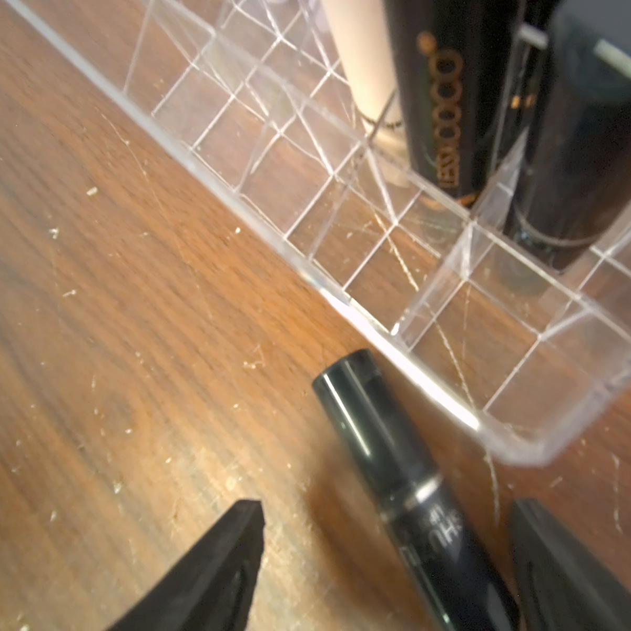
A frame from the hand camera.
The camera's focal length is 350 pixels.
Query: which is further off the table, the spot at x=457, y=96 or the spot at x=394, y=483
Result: the spot at x=457, y=96
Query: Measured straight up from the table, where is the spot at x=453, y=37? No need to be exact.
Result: 7 cm
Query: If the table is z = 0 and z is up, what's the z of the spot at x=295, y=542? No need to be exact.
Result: 0 cm
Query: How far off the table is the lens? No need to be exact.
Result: 12 cm
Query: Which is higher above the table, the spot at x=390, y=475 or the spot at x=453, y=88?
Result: the spot at x=453, y=88
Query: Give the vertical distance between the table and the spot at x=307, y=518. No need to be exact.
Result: 0 cm
